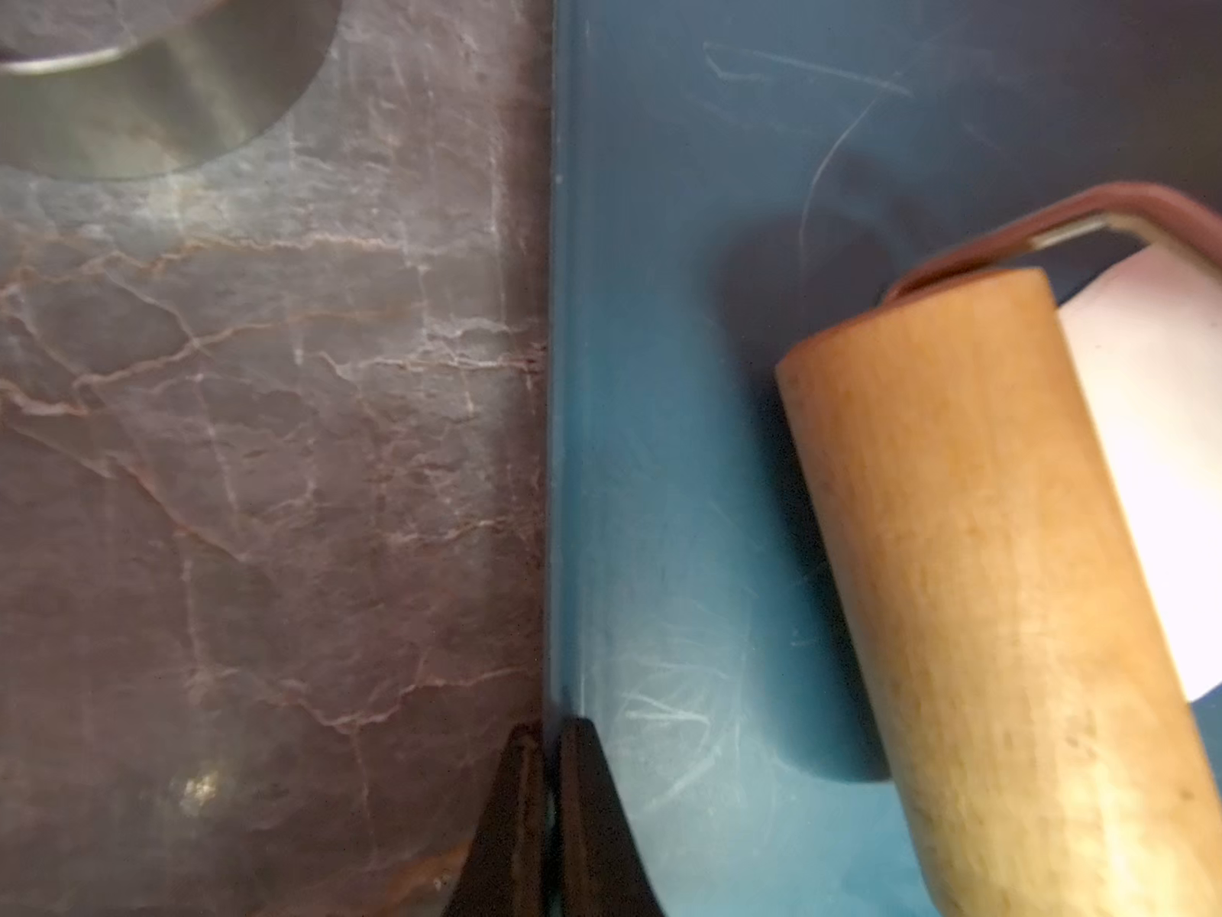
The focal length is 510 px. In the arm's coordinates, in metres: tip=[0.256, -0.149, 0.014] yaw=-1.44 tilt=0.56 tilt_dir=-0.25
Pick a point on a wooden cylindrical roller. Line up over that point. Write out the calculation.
Wooden cylindrical roller: pixel (998, 595)
Where the gripper would land: (547, 734)
Gap right in the image: about 0.057 m
Gap up in the image: about 0.030 m
Image right, in the arm's axes = (cos(yaw), sin(yaw)) = (cos(-1.44), sin(-1.44)) = (0.130, -0.991)
Image up, in the arm's axes = (-sin(yaw), cos(yaw)) = (0.991, 0.130)
Move = gap right * image right + gap up * image up = 0.057 * (0.130, -0.991) + 0.030 * (0.991, 0.130) = (0.037, -0.053) m
New position = tip + move = (0.256, -0.149) + (0.037, -0.053) = (0.293, -0.202) m
Length of the move = sqrt(0.037^2 + (-0.053)^2) = 0.065 m
Lined up before moving (within 0.02 m)? 0.065 >= 0.02, so no
